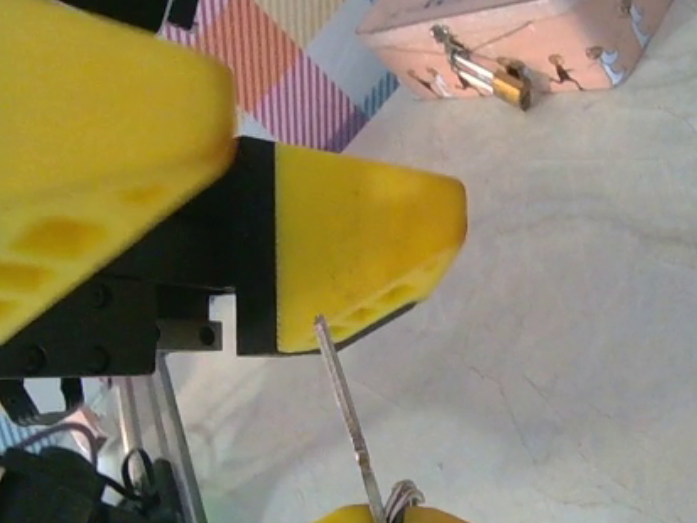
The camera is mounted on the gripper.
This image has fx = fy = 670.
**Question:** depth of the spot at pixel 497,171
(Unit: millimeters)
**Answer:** I'd estimate 495mm.

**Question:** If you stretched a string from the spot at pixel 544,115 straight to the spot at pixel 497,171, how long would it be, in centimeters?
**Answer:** approx 5.4cm

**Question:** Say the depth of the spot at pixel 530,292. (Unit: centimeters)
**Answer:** Its depth is about 40.5cm.

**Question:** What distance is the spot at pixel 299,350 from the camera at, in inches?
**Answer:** The camera is 6.9in from the spot at pixel 299,350.

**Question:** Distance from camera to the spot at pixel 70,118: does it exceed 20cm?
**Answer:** No.

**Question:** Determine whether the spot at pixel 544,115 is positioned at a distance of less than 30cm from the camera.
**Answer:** No.

